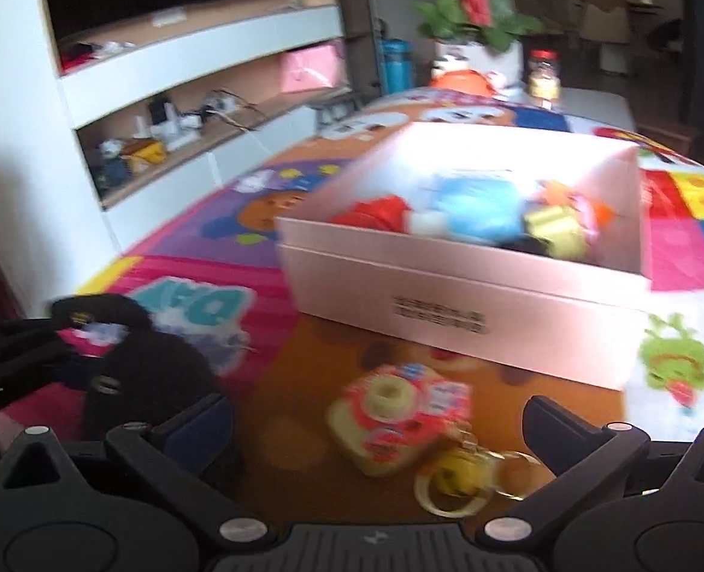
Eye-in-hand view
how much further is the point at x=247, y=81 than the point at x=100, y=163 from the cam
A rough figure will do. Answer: 2 ft
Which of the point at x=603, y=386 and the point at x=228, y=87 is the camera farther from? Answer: The point at x=228, y=87
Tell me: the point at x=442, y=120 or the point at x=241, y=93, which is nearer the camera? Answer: The point at x=442, y=120
